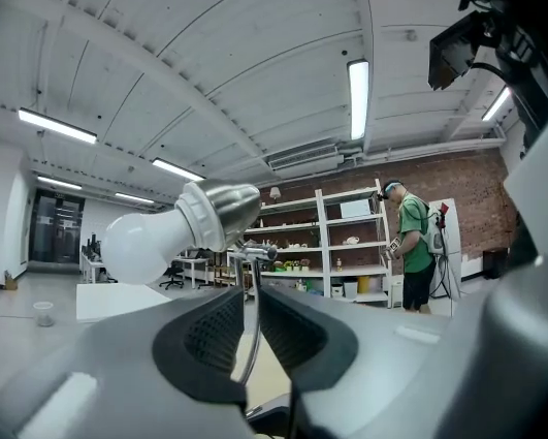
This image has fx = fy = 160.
How far does the spot at (354, 106) lie from the point of view of this shot, in feet? Number only.
4.8
Tell which is farther away: the spot at (221, 95) or the spot at (331, 103).
spot at (331, 103)
From where this photo was taken, how far away is the spot at (132, 89), in feet? Number only.
3.4
